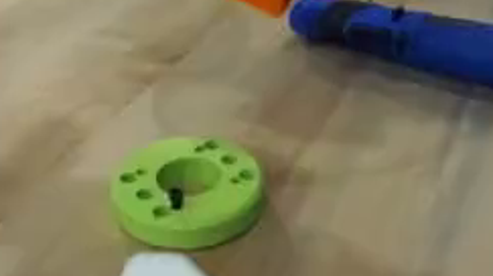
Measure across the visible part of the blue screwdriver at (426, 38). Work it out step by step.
Actual size ≈ 4.3 cm
Edge pixels: (420, 70), (432, 14)
Size in the image = sqrt((432 - 420)^2 + (70 - 14)^2) = 57 px
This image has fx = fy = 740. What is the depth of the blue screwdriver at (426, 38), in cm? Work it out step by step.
Depth = focal length * actual size / size in the image = 740 * 4.3 / 57 = 55.8 cm
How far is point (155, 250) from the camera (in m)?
0.412
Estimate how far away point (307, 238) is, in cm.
42.5
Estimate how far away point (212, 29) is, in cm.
63.7
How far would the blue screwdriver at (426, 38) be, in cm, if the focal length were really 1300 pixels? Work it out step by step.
Depth = focal length * actual size / size in the image = 1300 * 4.3 / 57 = 98.1 cm
